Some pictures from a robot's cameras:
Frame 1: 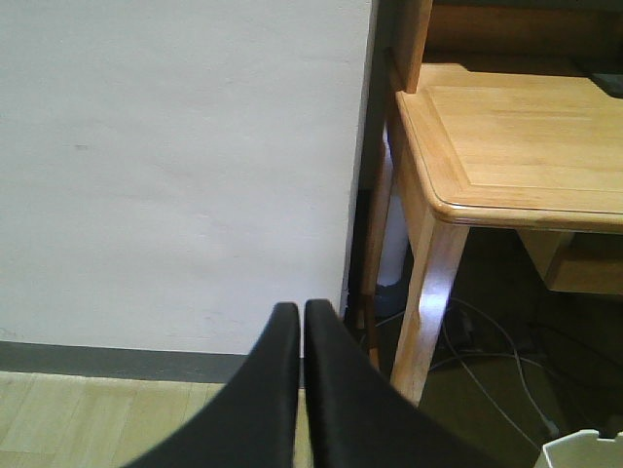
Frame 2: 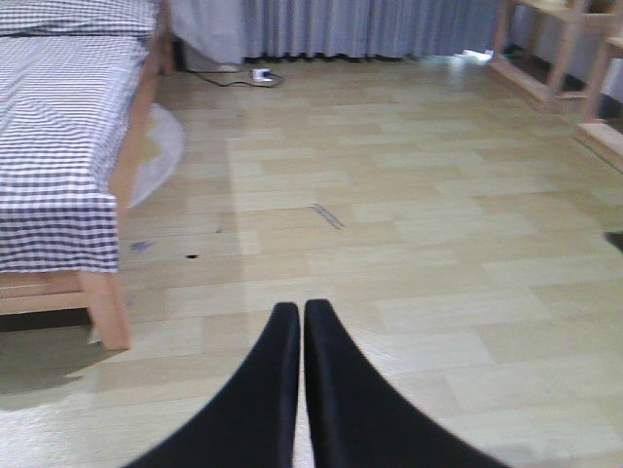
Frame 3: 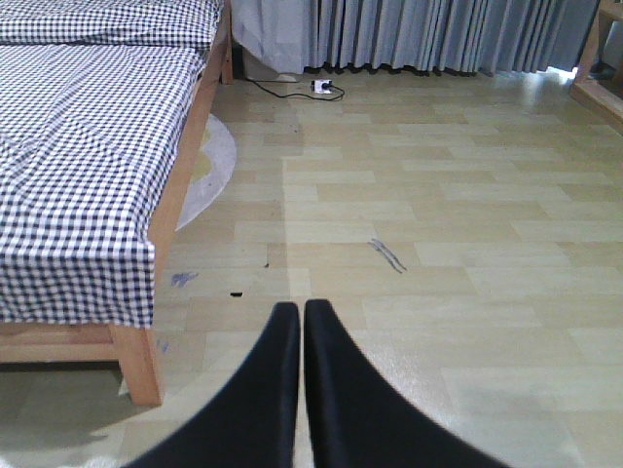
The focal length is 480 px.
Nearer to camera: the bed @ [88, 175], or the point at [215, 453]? point at [215, 453]
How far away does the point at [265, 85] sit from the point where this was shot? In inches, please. 111.9
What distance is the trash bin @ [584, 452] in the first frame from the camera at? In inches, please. 23.5
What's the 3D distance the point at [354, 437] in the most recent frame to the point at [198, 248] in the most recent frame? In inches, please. 61.1
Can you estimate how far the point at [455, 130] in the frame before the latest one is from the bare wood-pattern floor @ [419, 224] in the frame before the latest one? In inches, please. 29.3
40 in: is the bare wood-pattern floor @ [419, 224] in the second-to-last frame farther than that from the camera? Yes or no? Yes.
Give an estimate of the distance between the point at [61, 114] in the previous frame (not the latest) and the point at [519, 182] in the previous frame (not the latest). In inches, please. 68.4
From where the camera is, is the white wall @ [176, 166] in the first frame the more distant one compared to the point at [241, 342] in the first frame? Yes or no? No.
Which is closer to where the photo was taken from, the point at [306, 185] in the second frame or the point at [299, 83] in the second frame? point at [306, 185] in the second frame
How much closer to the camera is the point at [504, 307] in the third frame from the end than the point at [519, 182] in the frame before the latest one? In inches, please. 25.2
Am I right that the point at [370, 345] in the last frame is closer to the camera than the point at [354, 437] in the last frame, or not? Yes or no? No.
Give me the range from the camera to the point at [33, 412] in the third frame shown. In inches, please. 43.0
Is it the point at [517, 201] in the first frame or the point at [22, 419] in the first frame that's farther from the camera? point at [22, 419] in the first frame
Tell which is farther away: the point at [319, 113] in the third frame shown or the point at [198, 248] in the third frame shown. point at [319, 113] in the third frame shown
